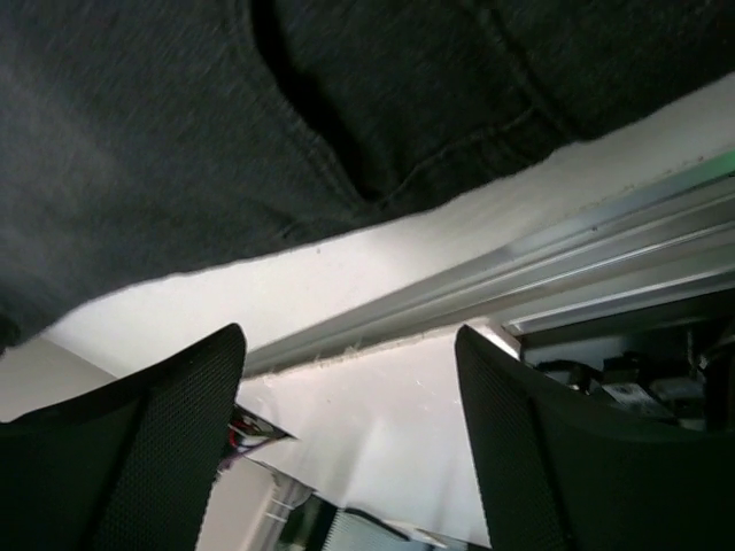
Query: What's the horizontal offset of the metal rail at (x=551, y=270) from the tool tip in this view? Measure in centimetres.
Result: 8.0cm to the right
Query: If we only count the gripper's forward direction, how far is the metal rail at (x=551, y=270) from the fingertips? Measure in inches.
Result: 1.5in
